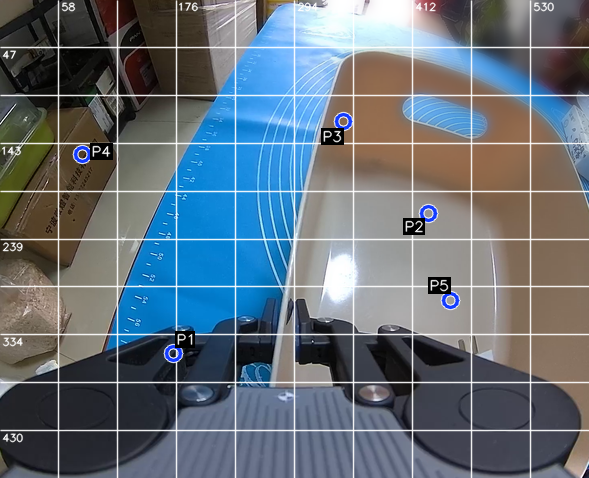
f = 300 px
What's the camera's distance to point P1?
0.072 metres
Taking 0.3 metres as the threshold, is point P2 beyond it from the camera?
nope
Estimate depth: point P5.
0.223 metres
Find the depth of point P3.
0.229 metres
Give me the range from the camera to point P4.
0.638 metres
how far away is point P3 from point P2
0.112 metres
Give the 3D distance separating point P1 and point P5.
0.222 metres
